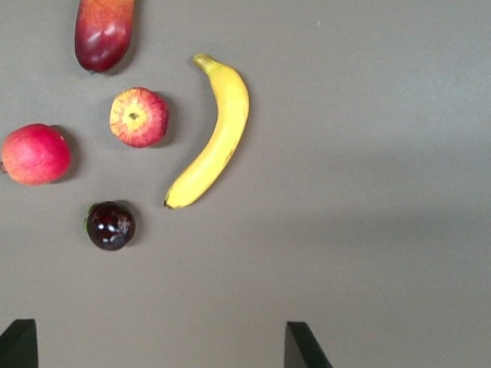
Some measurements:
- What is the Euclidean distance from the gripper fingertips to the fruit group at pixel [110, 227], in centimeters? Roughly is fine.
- 35 centimeters
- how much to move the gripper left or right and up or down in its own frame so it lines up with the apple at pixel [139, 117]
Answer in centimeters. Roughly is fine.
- 4 centimeters to the left / 11 centimeters up
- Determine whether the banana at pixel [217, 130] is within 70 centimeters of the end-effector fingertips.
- yes
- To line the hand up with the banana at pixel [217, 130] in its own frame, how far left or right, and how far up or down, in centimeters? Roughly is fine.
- 5 centimeters to the right / 9 centimeters up
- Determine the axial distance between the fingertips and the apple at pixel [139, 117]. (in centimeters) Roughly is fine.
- 32 centimeters
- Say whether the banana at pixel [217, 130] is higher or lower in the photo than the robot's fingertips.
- higher
